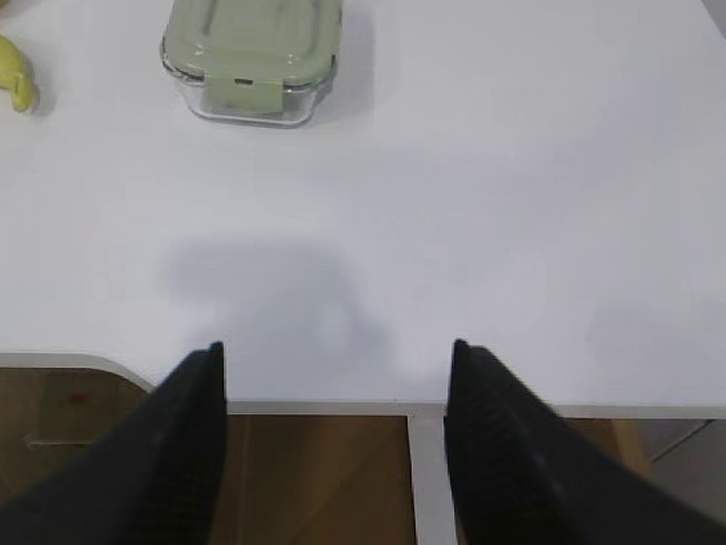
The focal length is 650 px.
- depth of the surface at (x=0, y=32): 44.7 centimeters
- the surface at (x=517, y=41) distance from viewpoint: 50.3 centimeters
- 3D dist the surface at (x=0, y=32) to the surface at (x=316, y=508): 96.1 centimeters
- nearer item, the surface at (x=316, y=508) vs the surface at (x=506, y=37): the surface at (x=506, y=37)
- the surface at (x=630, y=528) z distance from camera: 6.8 centimeters
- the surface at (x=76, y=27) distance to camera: 45.9 centimeters
